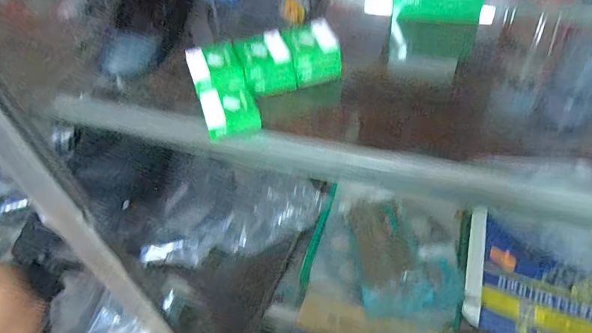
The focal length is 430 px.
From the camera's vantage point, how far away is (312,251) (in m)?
0.69

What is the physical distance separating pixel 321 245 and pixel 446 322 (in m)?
0.21

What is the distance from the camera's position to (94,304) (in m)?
0.96

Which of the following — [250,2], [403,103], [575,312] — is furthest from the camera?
[403,103]

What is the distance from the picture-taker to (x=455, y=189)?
2.268 ft

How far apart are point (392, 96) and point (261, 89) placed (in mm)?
341

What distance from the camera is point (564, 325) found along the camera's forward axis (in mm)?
536

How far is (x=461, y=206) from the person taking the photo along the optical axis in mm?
690

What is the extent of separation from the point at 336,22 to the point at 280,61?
28.0 centimetres

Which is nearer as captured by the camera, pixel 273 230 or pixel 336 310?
pixel 336 310

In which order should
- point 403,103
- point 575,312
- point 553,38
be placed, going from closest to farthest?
1. point 553,38
2. point 575,312
3. point 403,103

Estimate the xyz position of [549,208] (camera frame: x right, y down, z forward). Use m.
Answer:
(0.356, 0.058, 0.603)

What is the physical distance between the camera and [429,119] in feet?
2.21

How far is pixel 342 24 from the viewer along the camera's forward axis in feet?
2.07

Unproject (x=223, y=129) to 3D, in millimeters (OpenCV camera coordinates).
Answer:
(-61, -31, 364)

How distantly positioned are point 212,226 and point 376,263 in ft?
0.82

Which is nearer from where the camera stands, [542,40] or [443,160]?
[542,40]

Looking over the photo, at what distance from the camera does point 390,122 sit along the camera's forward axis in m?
0.70

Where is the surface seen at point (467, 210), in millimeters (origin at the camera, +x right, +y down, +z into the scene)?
(272, 69, 681)

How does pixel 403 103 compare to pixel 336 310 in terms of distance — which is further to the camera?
pixel 403 103

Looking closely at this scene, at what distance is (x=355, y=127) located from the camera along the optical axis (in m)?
0.72

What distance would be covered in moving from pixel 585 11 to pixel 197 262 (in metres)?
0.58

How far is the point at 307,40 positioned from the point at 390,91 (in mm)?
315
